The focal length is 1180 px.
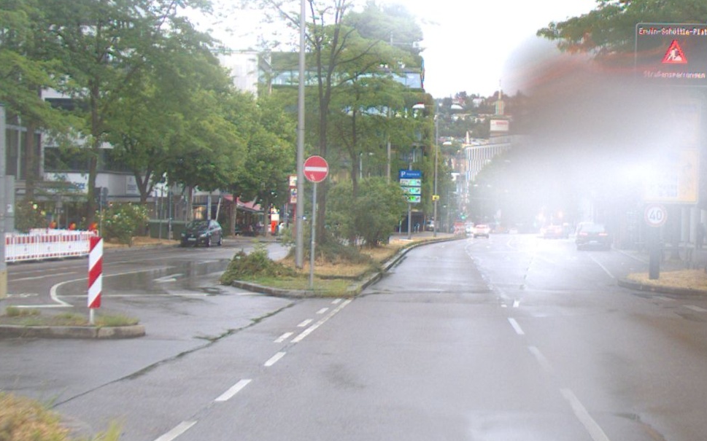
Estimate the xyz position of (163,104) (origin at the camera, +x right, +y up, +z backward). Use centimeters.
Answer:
(-968, 565, -6166)

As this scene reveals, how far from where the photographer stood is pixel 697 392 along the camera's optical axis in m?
11.3

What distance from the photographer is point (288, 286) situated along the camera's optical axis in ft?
91.6

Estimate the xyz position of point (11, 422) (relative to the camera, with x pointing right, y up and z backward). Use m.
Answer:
(-2.09, -1.19, -7.50)

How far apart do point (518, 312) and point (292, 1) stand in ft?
57.5

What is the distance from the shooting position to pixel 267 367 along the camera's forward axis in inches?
528

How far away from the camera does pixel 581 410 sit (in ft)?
32.7

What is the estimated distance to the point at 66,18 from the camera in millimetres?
52881

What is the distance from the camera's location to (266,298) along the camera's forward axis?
25.9 metres

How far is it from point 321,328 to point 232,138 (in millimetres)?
56895

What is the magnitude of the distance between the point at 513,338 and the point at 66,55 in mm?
39882

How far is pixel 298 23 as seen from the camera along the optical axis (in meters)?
38.9

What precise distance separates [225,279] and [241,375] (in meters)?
19.6

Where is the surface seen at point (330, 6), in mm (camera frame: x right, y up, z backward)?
(-680, 6231, -36341)

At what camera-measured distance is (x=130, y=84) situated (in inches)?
2537

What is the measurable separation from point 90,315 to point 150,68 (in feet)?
141

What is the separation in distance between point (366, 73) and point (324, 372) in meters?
29.7

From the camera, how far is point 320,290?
27242 millimetres
